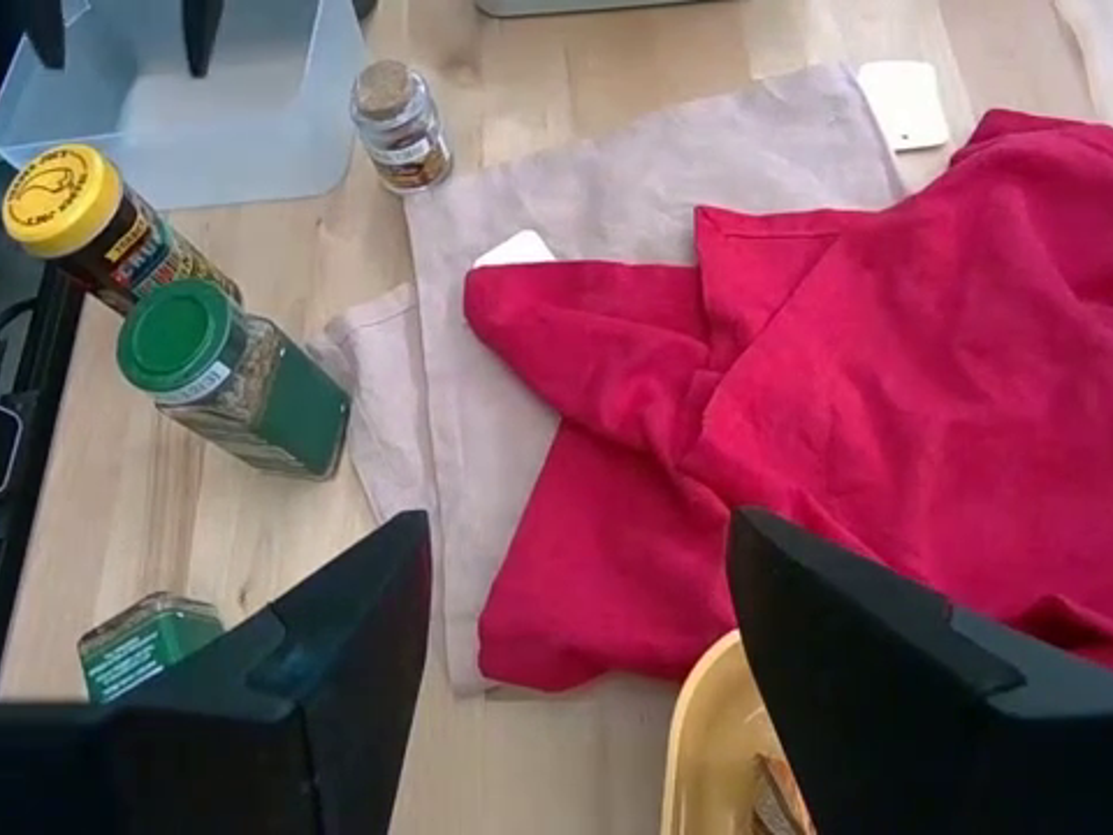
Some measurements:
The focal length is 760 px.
[request] If this photo were flipped horizontally, which side would the red cloth at 917,374 be on, right or left?
[reply] Left.
[request] Should someone behind the camera, looking the same way, grab the yellow-lidded jar at 82,221 with their left or right hand if they want to reach across their body?
[reply] Right.
[request] With a dark bar growing down from the image's top, would the green-lidded jar at 237,383 stay uncovered longer than the yellow-lidded jar at 82,221?
[reply] Yes.
[request] For someone standing behind the camera and looking the same way, is the red cloth at 917,374 to their right or left?
[reply] Right.
